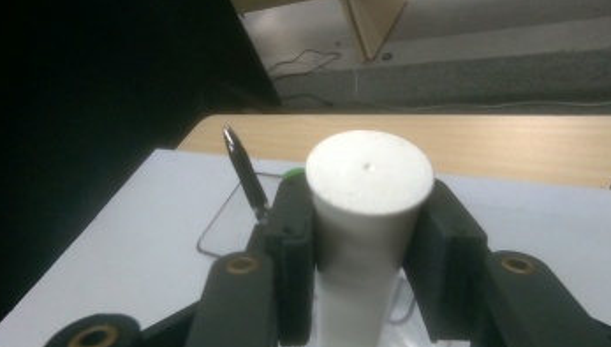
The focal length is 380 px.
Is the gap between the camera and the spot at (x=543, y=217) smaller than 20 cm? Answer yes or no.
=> No.
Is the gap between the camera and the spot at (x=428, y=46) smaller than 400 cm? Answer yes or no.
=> Yes.
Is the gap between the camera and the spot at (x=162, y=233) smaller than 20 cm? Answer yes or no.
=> No.
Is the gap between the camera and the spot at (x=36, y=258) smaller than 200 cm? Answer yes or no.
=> Yes.
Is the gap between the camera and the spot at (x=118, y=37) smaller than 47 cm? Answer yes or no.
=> No.
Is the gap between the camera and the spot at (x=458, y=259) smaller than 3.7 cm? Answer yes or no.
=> No.
